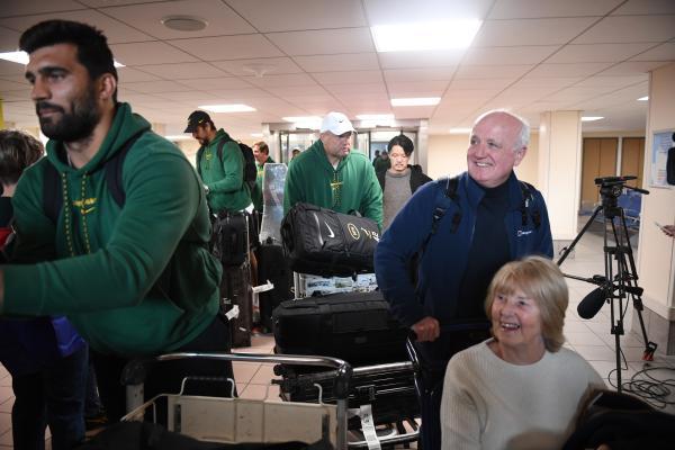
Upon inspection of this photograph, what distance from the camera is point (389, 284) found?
1.71 metres

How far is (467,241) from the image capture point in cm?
170

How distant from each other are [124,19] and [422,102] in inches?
215

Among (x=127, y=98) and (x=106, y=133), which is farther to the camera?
(x=127, y=98)

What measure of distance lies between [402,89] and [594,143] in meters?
12.9

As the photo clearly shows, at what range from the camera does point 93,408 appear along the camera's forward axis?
2.77 meters

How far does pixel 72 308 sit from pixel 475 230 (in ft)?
4.43

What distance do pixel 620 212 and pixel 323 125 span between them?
2296mm

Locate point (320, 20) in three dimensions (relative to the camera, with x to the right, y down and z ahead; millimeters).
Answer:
(-128, -1498, 3260)

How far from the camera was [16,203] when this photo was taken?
4.14ft

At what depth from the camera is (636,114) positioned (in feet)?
31.7

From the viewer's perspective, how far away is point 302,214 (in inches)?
101

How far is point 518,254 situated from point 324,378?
0.90 meters

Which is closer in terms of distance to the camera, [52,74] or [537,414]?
[52,74]

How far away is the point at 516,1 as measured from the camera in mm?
2881

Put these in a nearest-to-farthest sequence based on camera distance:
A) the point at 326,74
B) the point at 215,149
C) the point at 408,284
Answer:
1. the point at 408,284
2. the point at 215,149
3. the point at 326,74

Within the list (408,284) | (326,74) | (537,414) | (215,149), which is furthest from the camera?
(326,74)

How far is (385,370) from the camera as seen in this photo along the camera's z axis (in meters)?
1.80

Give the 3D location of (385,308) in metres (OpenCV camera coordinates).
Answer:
(0.23, 0.40, 2.13)

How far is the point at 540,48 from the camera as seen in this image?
13.4ft

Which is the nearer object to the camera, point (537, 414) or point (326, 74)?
point (537, 414)

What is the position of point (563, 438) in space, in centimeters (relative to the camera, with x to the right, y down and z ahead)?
(65, 62, 129)

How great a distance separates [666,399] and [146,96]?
23.0 ft
